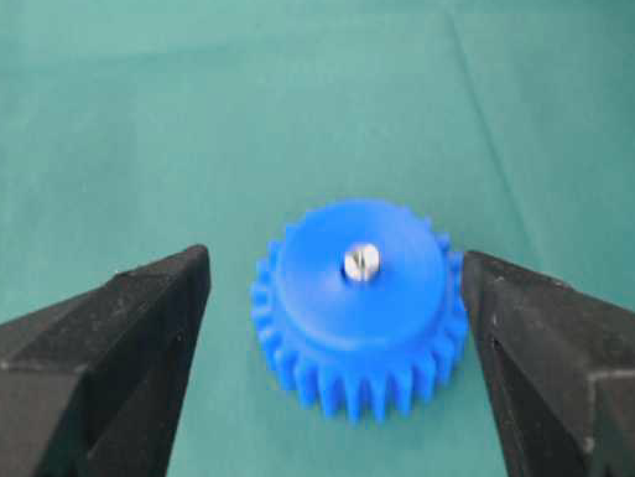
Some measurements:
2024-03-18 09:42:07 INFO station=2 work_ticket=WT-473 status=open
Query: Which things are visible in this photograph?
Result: A blue gear with a pale centre, a green surface and two dark gripper fingers are visible.
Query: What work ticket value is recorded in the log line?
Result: WT-473
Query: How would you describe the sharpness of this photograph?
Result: The photograph is somewhat soft and slightly blurry.
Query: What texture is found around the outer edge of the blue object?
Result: Evenly spaced teeth
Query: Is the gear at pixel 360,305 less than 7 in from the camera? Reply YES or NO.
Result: NO.
